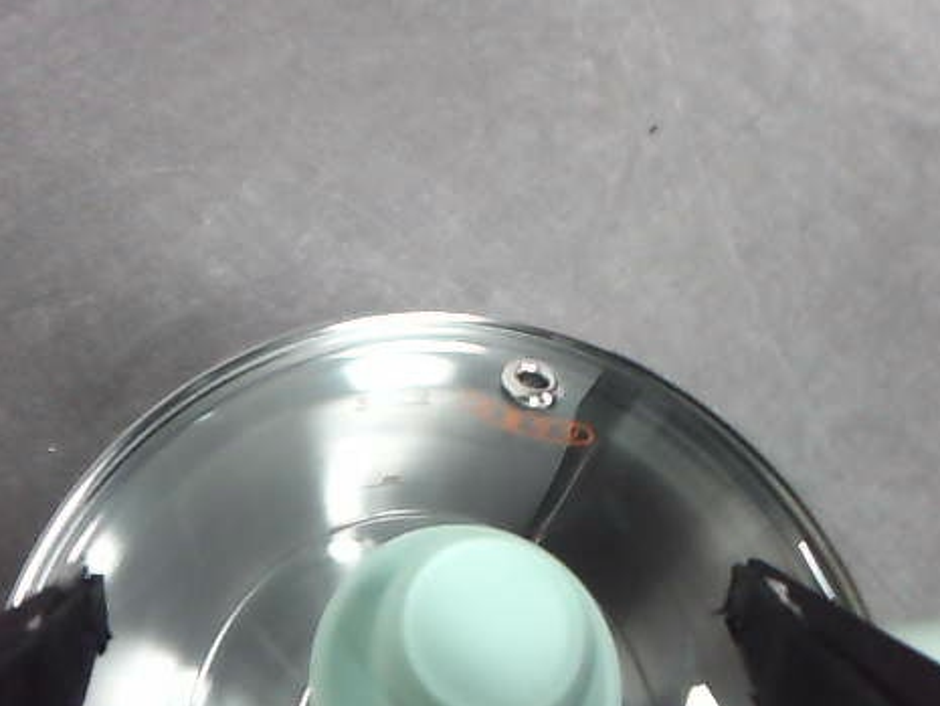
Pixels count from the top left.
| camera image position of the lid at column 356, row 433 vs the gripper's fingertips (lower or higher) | higher |
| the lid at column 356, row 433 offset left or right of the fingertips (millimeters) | left: 15 |
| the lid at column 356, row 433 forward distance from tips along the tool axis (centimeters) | 8.5 |
